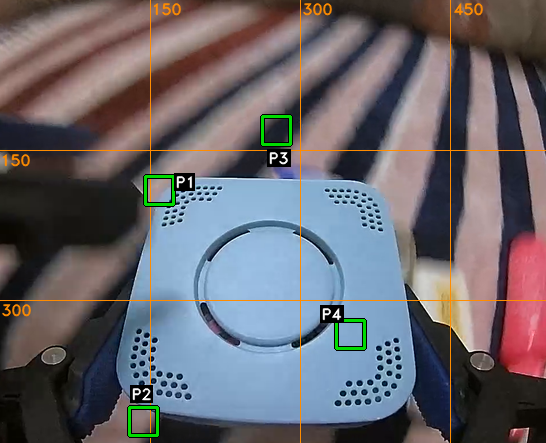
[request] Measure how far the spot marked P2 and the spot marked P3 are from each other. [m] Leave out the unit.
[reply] 0.24
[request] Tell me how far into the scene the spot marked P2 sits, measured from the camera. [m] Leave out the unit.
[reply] 0.14
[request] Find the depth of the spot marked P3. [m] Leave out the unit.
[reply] 0.29
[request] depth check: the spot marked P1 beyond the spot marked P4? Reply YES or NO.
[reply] YES
